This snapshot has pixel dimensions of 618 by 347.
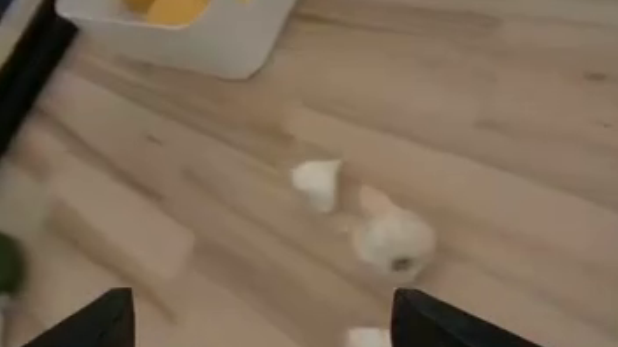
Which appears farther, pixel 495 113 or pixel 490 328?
pixel 495 113

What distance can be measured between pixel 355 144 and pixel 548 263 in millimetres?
137

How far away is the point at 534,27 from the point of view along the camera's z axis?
365 millimetres

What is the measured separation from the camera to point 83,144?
522 mm

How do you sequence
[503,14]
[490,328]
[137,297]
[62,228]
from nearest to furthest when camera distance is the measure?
[490,328] → [503,14] → [137,297] → [62,228]

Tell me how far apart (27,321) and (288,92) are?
0.976 ft

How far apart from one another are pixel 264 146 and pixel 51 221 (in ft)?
0.747

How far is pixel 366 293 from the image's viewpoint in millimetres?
339

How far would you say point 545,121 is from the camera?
0.338 metres

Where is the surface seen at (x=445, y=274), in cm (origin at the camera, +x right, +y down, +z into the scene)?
(7.3, 5.6, 32.5)

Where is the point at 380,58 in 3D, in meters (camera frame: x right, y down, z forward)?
(0.046, -0.077, 0.406)

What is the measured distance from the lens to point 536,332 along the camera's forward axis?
0.965 feet

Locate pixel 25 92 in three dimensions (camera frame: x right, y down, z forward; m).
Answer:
(-0.307, -0.090, 0.585)

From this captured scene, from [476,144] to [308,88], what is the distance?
13.0 cm

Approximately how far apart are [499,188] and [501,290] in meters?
0.057

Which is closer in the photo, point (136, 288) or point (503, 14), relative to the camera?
point (503, 14)

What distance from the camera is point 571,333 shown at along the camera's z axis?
287 millimetres

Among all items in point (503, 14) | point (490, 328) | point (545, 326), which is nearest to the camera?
point (490, 328)

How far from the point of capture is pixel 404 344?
0.103 m

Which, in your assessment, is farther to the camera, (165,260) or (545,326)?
(165,260)

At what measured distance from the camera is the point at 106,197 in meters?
0.477

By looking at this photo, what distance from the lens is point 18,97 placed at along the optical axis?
1.914 ft

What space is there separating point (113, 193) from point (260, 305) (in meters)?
0.188
